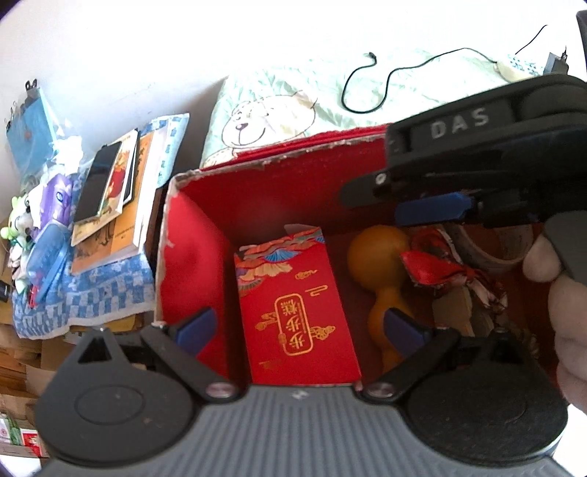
sensor-to-red box located at [191, 257] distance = 183 millimeters
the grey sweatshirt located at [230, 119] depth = not found
